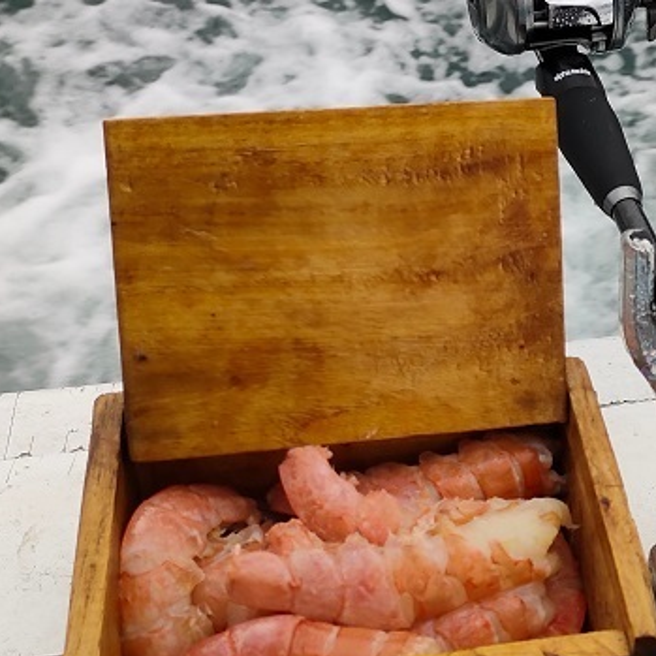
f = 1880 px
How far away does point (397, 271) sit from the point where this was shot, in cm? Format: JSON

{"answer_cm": 72.1}

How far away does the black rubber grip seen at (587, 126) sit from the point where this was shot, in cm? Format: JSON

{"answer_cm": 77.8}

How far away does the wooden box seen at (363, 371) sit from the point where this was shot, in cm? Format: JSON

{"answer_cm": 73.1}

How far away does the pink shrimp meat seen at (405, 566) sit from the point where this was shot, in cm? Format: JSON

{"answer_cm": 68.8}

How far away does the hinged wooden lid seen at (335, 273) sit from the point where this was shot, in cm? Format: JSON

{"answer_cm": 71.8}

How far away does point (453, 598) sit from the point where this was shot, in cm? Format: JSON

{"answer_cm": 69.4}

